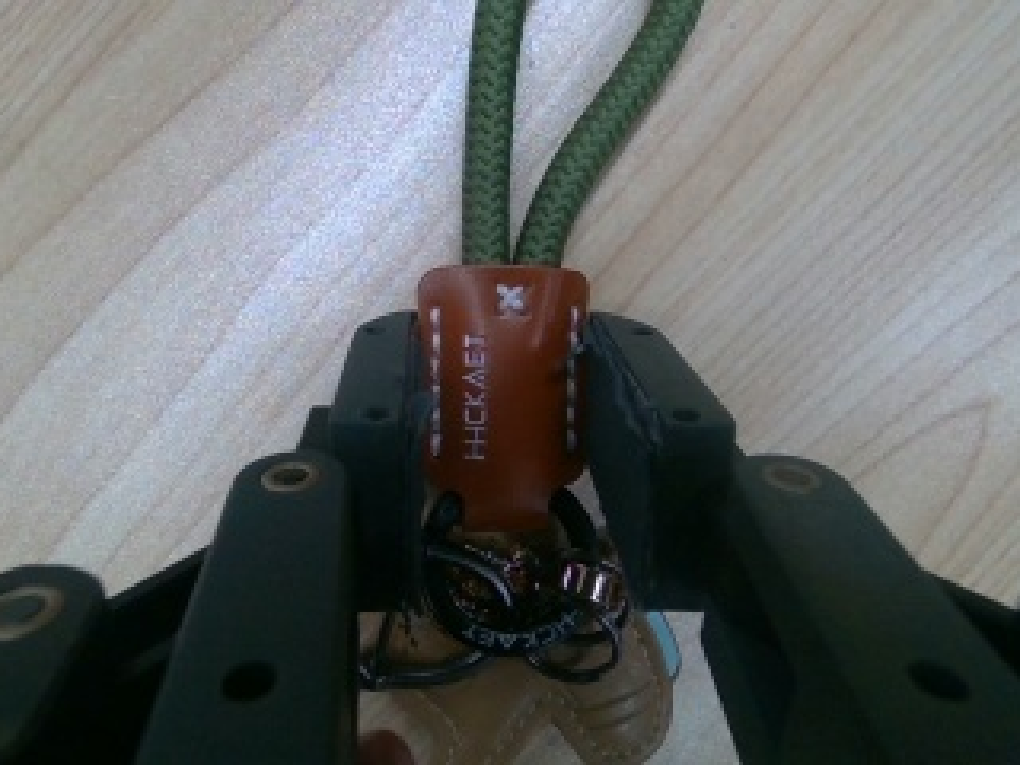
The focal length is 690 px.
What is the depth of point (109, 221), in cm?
11.0
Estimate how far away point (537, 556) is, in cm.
9.3
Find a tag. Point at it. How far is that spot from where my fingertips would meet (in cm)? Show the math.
Where the fingertips would meet: at (489, 352), depth ≈ 10.8 cm
Tag: at (498, 310), depth ≈ 8.8 cm
Ahead = object depth - fingertip depth = 8.8 - 10.8 = -2.0 cm
Right of the fingertips ≈ 0.0 cm
Down from the fingertips ≈ -0.4 cm
Distance = sqrt(ahead^2 + right^2 + down^2) = sqrt((-2.0)^2 + 0.0^2 + (-0.4)^2) = 2.0 cm
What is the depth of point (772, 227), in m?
0.11
